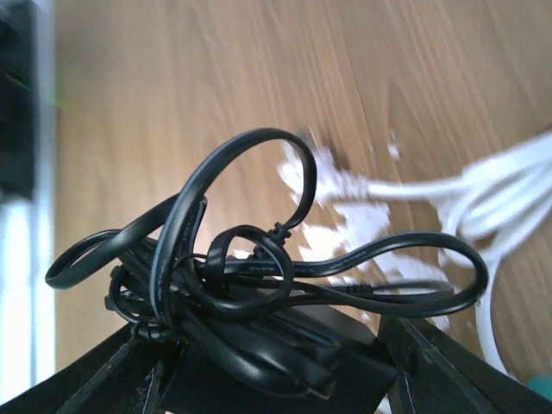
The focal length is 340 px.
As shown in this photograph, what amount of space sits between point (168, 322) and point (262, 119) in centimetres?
19.5

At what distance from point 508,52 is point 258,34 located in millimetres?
176

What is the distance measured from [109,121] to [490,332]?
29.7 centimetres

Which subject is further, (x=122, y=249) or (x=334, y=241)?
(x=334, y=241)

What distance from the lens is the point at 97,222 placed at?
0.245 meters

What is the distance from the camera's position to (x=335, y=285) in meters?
0.206

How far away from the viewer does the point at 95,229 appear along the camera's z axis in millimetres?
244

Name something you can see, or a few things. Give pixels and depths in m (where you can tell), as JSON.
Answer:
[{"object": "plug", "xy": [285, 366], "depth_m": 0.062}, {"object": "tangled black cable", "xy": [219, 272]}]

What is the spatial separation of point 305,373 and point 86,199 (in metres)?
0.243

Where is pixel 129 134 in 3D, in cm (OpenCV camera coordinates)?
(-11.3, -5.6, 25.8)

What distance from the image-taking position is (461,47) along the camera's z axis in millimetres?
230

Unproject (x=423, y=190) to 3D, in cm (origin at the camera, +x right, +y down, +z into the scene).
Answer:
(9.2, -1.1, 21.2)

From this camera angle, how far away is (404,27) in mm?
241

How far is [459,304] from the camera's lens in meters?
0.080

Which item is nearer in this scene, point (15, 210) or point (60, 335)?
point (60, 335)

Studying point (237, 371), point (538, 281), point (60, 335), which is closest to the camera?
point (237, 371)

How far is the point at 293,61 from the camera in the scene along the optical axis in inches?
9.81

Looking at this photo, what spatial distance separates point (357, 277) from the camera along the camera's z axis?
0.680ft
